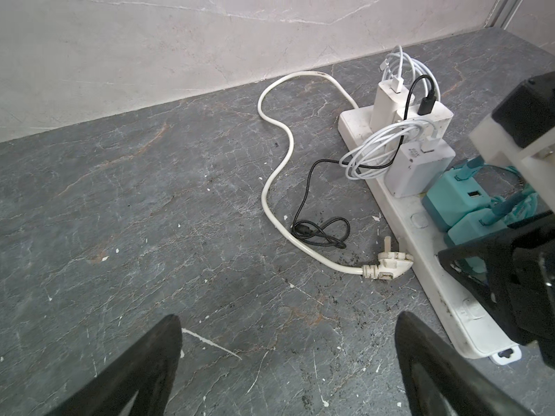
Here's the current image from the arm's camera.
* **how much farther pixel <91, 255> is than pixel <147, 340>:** 8.4 inches
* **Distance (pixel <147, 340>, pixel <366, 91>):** 18.3 inches
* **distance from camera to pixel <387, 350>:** 8.4 inches
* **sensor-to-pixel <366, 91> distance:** 16.4 inches
